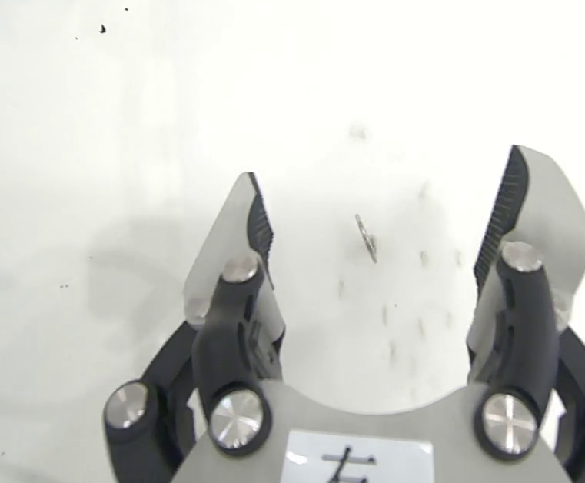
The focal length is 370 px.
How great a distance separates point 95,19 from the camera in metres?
0.15

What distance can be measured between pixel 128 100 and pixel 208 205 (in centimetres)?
5.4

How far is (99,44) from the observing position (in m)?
0.15

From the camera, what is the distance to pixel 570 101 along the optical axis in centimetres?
16.0

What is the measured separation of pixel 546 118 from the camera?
0.523ft

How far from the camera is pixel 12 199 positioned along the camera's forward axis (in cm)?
15.1

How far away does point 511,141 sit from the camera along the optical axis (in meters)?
0.16

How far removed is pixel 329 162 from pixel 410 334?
0.265 ft

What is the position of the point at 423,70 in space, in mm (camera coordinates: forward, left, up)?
(155, -60, 79)

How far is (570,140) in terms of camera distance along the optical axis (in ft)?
0.53

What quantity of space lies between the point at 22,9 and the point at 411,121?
171 mm

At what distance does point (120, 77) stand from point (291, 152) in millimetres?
76

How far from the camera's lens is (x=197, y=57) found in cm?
15.1

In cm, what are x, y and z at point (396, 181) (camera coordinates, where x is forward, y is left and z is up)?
(15.6, -4.4, 2.6)

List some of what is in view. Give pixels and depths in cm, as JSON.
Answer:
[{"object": "thin silvery key", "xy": [365, 238], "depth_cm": 15.6}]
